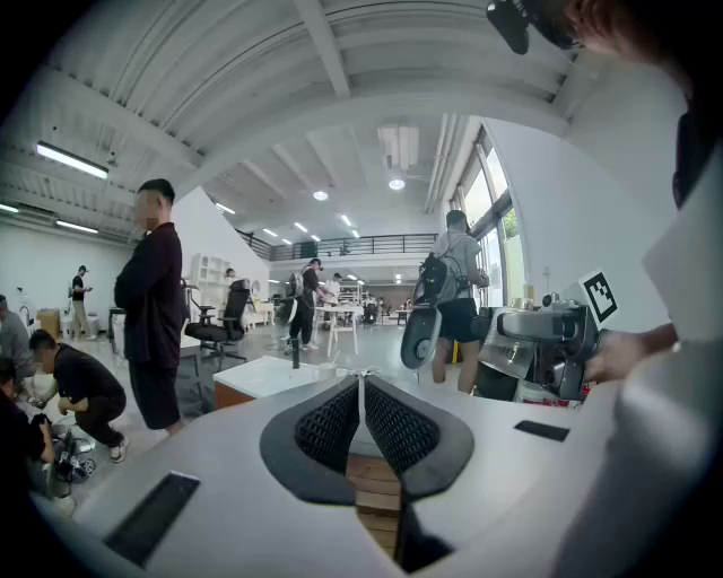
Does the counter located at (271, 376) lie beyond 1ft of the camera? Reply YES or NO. YES.
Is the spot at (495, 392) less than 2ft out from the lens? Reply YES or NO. NO.
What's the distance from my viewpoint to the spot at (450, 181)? 13.7ft.
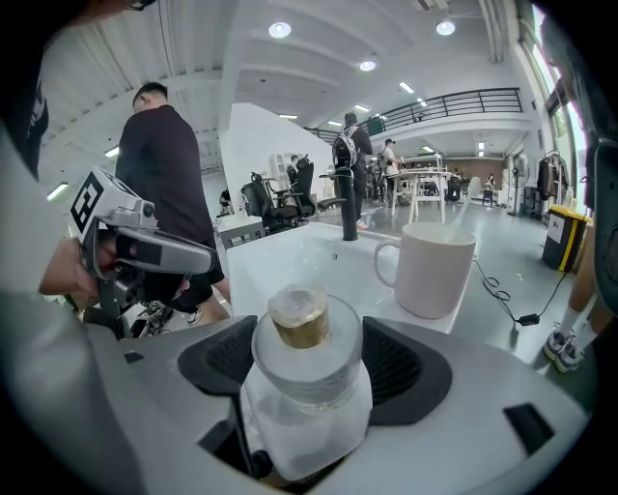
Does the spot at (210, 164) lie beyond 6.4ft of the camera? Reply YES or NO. YES.
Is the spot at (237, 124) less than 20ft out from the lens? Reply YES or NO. YES.
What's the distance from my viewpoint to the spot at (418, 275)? 0.4ft.
